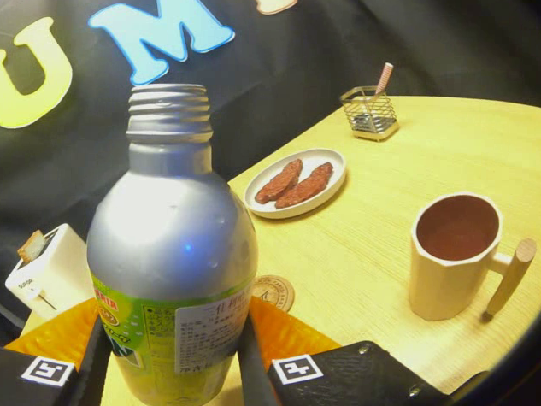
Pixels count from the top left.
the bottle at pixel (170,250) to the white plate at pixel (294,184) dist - 50.3 cm.
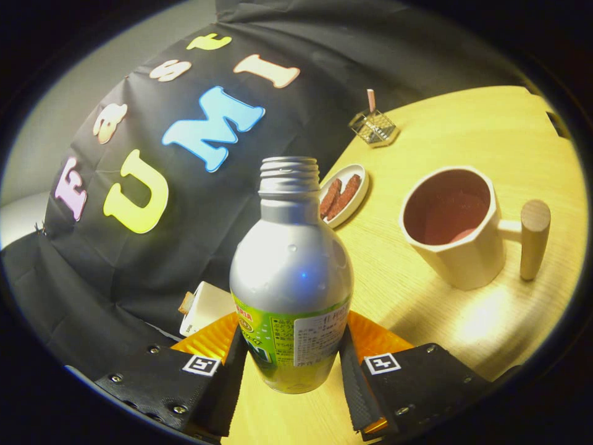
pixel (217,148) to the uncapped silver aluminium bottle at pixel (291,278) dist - 74.7 cm.
